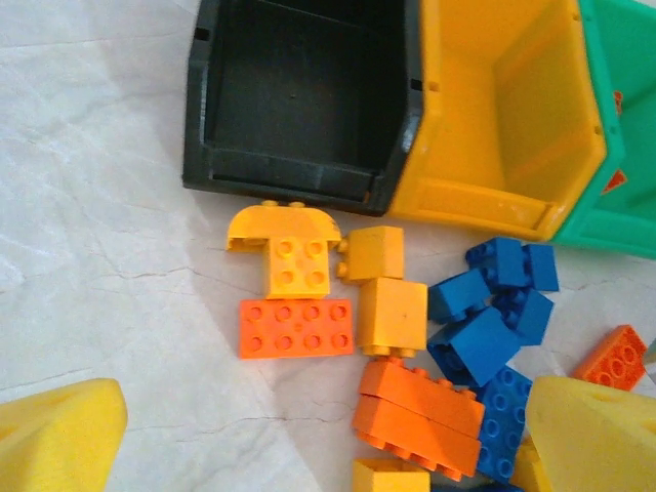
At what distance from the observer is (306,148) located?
274 mm

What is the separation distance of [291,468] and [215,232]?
0.142m

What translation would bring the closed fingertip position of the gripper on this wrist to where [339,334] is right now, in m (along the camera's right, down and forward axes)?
(0.009, 0.013, 0.131)

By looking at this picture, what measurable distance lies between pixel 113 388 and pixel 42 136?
8.20 inches

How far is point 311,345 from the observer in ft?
0.717

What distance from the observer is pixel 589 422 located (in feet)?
0.239

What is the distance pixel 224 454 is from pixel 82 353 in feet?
0.302

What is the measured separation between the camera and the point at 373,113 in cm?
26.2

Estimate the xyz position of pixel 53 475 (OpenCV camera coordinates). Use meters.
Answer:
(-0.047, 0.040, 0.070)

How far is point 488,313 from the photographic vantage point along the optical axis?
24.3cm

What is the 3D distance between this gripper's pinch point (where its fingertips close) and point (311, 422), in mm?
151

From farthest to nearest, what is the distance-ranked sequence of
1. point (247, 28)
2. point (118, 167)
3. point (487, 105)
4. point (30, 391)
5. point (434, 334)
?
point (487, 105) → point (247, 28) → point (434, 334) → point (118, 167) → point (30, 391)

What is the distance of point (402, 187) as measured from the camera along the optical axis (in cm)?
23.4

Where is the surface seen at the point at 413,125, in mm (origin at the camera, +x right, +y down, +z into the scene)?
(49, -65, 214)

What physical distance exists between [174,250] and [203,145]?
67mm

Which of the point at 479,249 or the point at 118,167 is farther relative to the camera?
the point at 479,249

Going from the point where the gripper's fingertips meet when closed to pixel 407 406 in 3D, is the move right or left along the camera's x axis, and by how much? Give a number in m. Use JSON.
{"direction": "right", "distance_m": 0.045}

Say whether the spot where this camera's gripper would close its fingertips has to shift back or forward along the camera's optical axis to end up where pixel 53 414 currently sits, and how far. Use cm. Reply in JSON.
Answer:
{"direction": "back", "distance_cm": 2.1}

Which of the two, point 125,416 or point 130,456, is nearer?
point 125,416

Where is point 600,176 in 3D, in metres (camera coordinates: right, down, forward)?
(0.172, -0.044, 0.246)

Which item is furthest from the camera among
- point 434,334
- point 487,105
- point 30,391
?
point 487,105

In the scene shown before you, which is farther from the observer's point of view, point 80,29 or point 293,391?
point 80,29

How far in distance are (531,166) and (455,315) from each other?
0.127m

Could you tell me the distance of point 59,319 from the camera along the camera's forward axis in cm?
21.0

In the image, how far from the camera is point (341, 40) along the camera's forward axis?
1.007ft

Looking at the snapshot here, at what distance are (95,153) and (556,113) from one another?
0.297m

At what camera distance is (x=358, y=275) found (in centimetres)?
24.1
